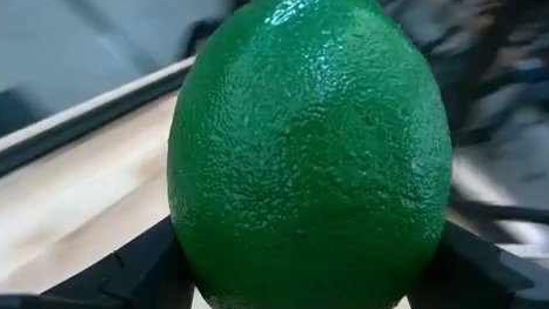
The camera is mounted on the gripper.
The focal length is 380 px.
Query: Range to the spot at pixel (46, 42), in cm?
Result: The depth is 162.8 centimeters.
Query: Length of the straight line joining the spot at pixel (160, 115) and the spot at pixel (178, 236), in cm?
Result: 48.9 centimeters
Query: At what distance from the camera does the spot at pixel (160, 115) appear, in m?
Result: 0.545 meters from the camera.
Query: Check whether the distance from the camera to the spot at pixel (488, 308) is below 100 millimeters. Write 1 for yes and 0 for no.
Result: 1
